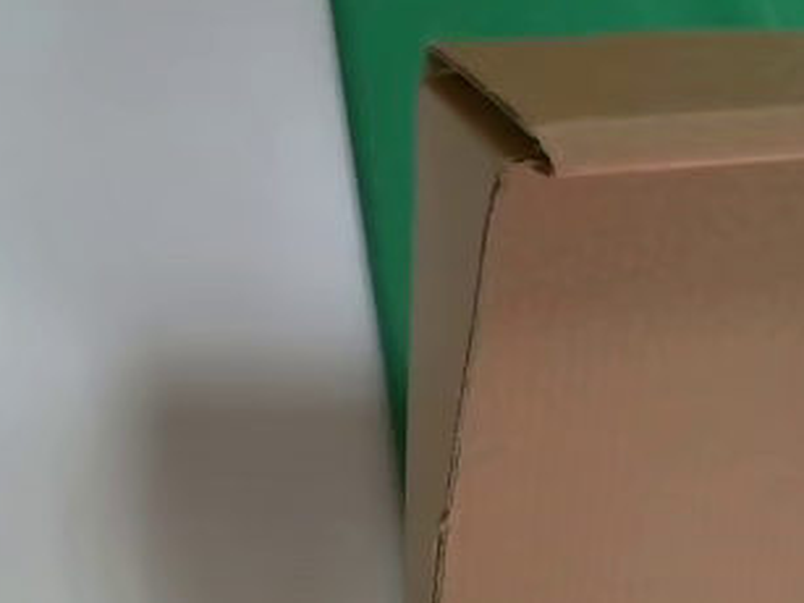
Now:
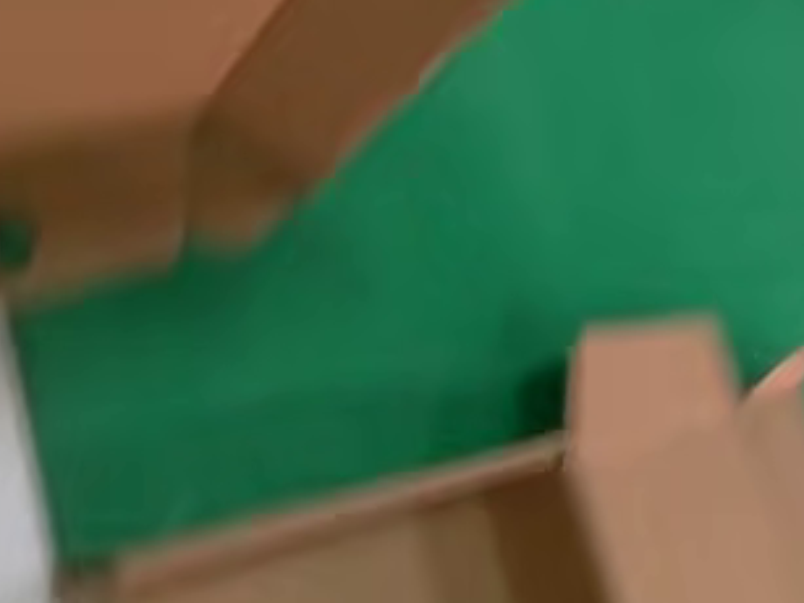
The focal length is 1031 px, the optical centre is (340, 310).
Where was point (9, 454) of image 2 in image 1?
out of view
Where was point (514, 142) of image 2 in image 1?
out of view
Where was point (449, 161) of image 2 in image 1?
out of view
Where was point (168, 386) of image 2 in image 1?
out of view
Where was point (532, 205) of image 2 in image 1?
out of view
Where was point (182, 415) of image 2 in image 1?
out of view
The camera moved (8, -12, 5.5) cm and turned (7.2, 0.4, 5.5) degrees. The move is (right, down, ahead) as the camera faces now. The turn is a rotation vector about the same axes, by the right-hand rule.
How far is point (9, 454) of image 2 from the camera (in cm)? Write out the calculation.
Same point in image 1: out of view, so can't triangulate
Depth ≈ 32.3 cm
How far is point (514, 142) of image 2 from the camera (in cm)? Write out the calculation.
Same point in image 1: out of view, so can't triangulate
Depth ≈ 47.5 cm
